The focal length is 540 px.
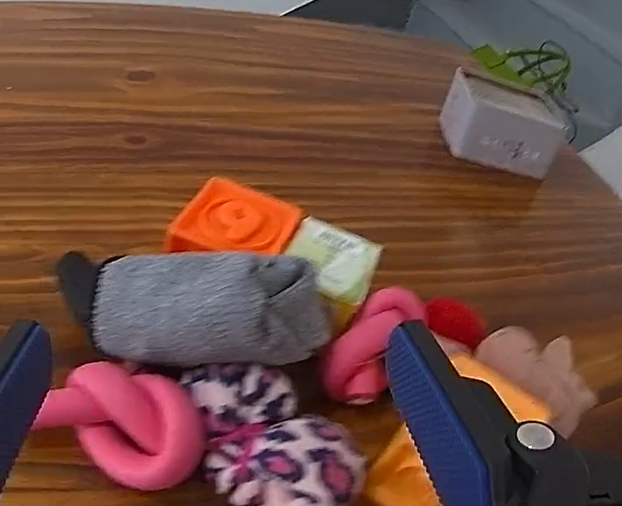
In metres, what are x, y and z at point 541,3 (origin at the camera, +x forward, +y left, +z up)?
(1.487, -0.776, 0.759)

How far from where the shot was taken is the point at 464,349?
257mm

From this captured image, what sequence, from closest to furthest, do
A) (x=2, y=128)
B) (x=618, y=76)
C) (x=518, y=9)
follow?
(x=2, y=128) < (x=618, y=76) < (x=518, y=9)

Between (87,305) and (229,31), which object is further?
(229,31)

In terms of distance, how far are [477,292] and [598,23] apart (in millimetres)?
1564

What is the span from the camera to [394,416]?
10.23 inches

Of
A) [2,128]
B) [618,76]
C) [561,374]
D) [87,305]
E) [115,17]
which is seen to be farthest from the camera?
[618,76]

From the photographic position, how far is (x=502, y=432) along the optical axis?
84 millimetres

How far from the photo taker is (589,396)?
10.91 inches

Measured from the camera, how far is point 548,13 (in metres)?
1.453

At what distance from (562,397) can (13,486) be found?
24.2 centimetres

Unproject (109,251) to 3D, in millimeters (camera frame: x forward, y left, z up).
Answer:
(291, 114, -1)

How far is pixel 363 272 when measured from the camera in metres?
0.263

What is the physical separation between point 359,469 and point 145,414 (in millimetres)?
85

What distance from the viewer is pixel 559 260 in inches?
15.77

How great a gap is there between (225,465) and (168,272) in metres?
0.080

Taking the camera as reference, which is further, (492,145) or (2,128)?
(492,145)

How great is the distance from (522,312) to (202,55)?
38.9 centimetres

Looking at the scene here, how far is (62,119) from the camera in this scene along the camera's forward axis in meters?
0.374

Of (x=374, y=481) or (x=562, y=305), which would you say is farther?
(x=562, y=305)

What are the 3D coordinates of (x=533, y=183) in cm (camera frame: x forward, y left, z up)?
(48.8, -21.7, 6.0)

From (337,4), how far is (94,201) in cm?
174.7

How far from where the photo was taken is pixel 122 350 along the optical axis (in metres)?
0.208
